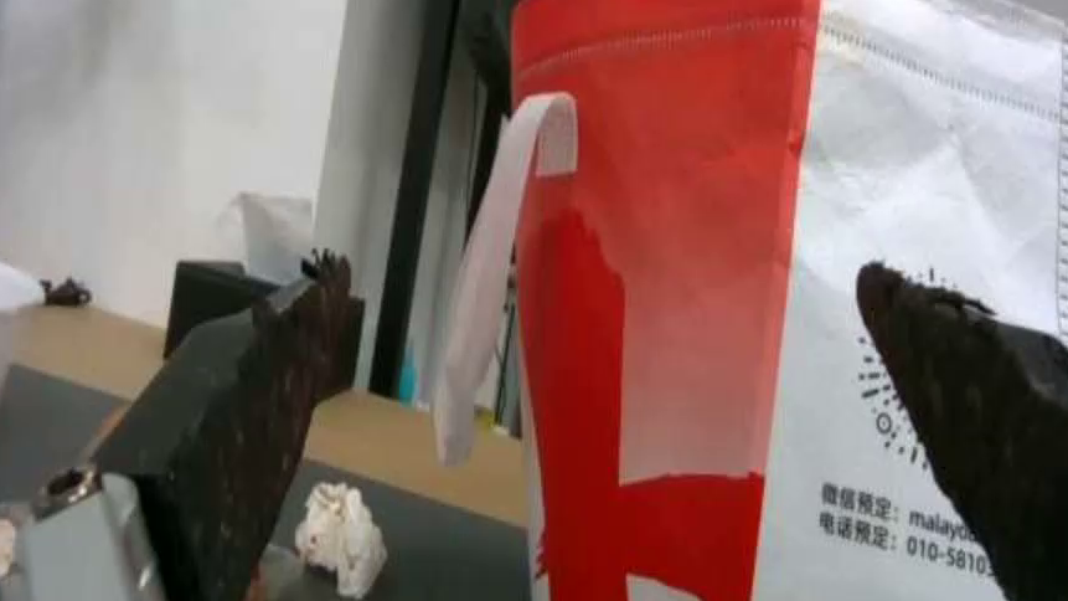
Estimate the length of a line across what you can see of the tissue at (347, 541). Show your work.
Physical size ≈ 6.0 cm
Edge pixels: (300, 525), (386, 554)
Size in pixels = √((386 − 300)² + (554 − 525)²) = 91 px
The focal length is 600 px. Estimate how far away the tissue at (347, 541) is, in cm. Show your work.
Depth = focal length × physical size ÷ size in pixels = 600 × 6.0 ÷ 91 = 39.6 cm
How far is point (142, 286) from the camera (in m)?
0.886
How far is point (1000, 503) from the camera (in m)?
0.086
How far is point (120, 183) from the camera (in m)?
0.888
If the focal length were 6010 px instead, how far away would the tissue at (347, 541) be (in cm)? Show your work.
Depth = focal length × physical size ÷ size in pixels = 6010 × 6.0 ÷ 91 = 396.3 cm
